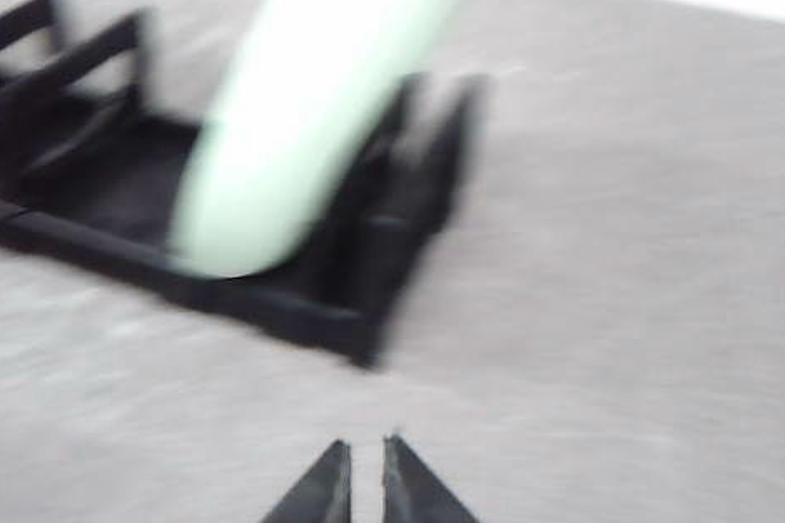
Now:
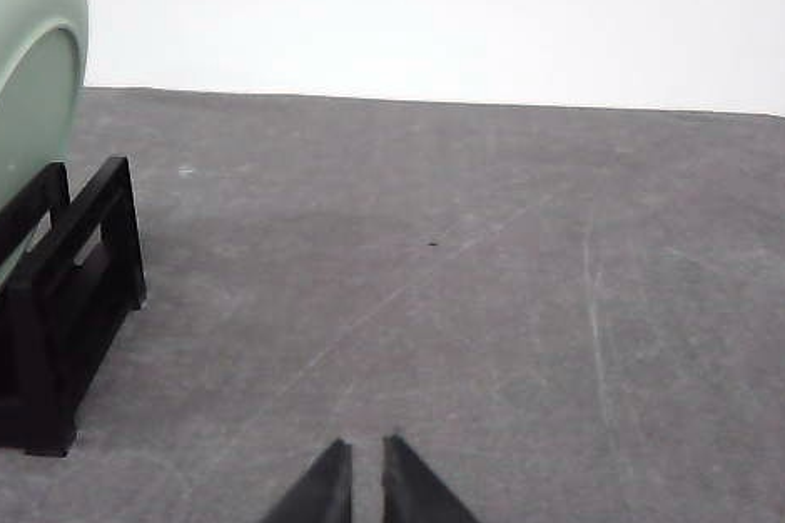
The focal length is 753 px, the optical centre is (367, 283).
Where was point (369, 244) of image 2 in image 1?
[703, 199]
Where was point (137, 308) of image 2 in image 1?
[452, 228]
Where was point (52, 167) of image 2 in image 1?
[409, 83]
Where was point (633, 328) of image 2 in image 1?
out of view
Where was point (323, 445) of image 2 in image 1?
[626, 433]
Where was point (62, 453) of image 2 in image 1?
[375, 371]
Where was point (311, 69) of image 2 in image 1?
out of view
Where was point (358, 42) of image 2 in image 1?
out of view
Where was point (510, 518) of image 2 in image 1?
out of view
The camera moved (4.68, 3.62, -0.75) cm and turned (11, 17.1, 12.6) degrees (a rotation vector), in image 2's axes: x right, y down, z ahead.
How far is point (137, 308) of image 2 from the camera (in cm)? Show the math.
Match in image 1: (452, 228)
Lens distortion: small
Corrected for the turn = (452, 228) rotated by (-11, -17.1, -12.6) degrees = (228, 381)
Disparity in x = 228 - 137 = 91 px
Pixels from centre = 228 - 367 = -139 px
Depth = (focal length × move right - pixels from centre × move ahead) / disparity = (753 × 4.68 - (-139) × (-0.75)) / 91 = (3524.04 - 104.25) / 91 = 3419.79 / 91 = 37.6 cm
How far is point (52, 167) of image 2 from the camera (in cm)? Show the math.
Match in image 1: (409, 83)
Lens distortion: small
Corrected for the turn = (409, 83) rotated by (-11, -17.1, -12.6) degrees = (154, 248)
Disparity in x = 154 - 52 = 102 px
Pixels from centre = 154 - 367 = -213 px
Depth = (focal length × move right - pixels from centre × move ahead) / disparity = (753 × 4.68 - (-213) × (-0.75)) / 102 = (3524.04 - 159.75) / 102 = 3364.29 / 102 = 33.0 cm
